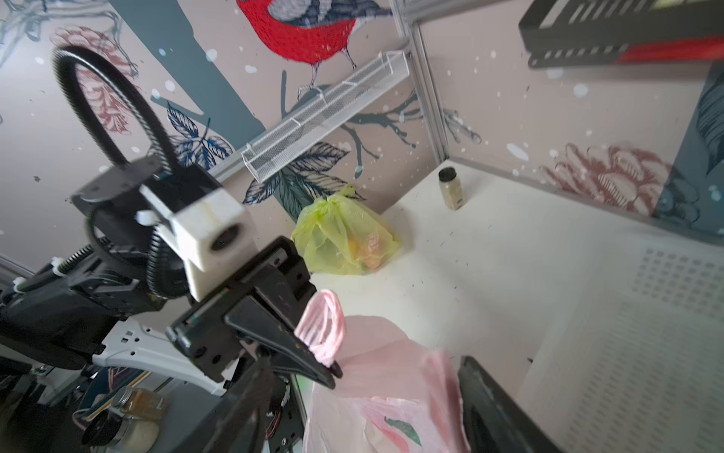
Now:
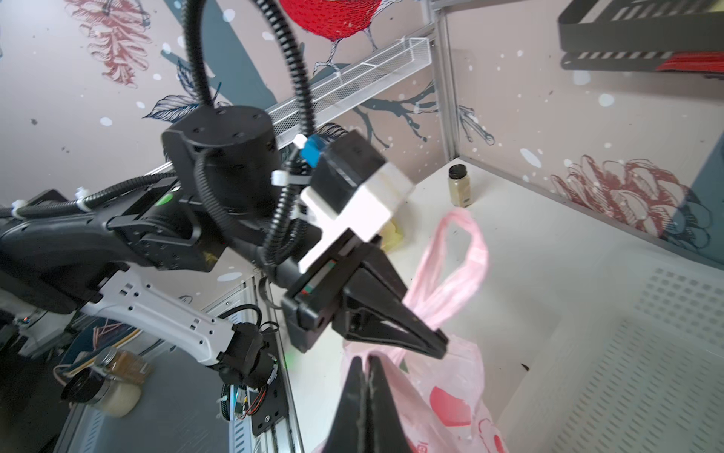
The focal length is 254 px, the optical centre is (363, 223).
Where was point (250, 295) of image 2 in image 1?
hidden
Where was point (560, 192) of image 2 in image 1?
[550, 182]
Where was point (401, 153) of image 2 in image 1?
[392, 161]
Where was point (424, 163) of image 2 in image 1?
[415, 169]
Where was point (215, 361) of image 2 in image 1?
[223, 390]
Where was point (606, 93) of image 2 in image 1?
[579, 84]
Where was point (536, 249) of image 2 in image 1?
[531, 242]
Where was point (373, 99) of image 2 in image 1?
[358, 115]
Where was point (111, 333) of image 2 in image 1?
[124, 373]
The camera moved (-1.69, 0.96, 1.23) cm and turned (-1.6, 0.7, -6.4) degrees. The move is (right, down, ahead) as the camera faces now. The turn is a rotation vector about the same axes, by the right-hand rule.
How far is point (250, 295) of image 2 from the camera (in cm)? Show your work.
Match in image 1: hidden, so can't triangulate
Depth ≈ 74.1 cm
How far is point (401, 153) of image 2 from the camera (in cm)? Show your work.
Match in image 1: (392, 161)
Lens distortion: small
With the camera's turn undone = (392, 161) rotated by (1.6, -0.7, 6.4) degrees = (396, 157)
Parallax in x = 396 - 401 = -5 px, too small to triangulate
Depth ≈ 82.9 cm
